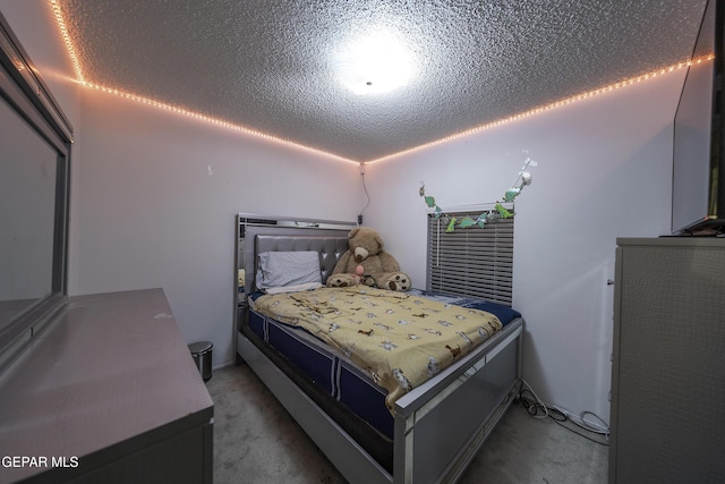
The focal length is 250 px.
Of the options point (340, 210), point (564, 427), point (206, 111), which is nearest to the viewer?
point (564, 427)

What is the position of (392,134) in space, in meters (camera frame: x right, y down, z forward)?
(0.30, -1.08, 2.54)

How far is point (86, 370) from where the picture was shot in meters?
0.61

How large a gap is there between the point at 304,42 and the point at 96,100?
172cm

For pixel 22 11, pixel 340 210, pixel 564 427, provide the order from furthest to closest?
pixel 340 210, pixel 564 427, pixel 22 11

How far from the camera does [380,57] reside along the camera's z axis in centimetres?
147

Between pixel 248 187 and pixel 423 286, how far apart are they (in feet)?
6.98

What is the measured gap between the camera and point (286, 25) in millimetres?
1258

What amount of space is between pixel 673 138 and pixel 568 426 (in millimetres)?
1953

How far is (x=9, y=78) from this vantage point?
0.71m

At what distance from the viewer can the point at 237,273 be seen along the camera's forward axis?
8.18ft

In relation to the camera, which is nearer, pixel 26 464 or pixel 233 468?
pixel 26 464

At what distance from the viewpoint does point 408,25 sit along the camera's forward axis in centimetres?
124

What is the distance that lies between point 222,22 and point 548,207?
2.41m

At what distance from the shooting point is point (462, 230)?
99.0 inches

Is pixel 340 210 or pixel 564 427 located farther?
pixel 340 210

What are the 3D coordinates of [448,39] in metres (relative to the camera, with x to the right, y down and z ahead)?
(0.45, -1.06, 1.32)

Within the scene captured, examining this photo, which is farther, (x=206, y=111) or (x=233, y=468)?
(x=206, y=111)

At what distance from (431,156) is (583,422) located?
8.32 ft

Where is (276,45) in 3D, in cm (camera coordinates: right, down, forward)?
(-47, -108, 139)

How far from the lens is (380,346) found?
4.07ft

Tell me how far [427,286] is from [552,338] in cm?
114

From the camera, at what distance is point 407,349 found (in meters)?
1.21
